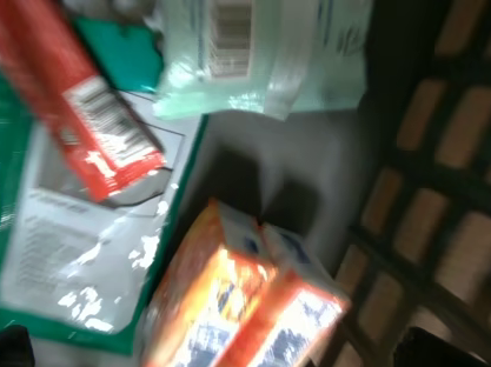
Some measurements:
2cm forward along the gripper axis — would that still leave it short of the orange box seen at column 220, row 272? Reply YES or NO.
YES
